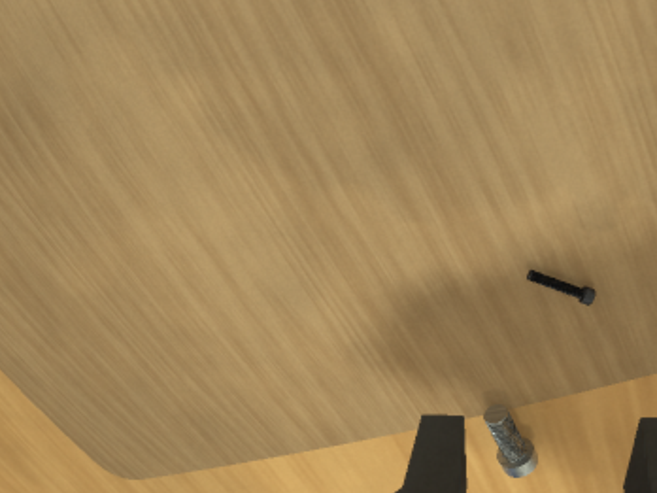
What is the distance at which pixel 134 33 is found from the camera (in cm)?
16.4

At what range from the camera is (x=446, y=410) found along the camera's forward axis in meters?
0.221

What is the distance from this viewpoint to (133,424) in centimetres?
26.4

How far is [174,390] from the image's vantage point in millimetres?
244

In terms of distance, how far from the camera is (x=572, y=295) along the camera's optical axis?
178mm

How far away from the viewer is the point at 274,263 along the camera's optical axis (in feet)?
0.649

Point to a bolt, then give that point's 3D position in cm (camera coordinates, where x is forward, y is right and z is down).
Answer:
[565, 288], at (17.7, 6.0, 1.1)

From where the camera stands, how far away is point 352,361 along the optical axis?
0.216 m
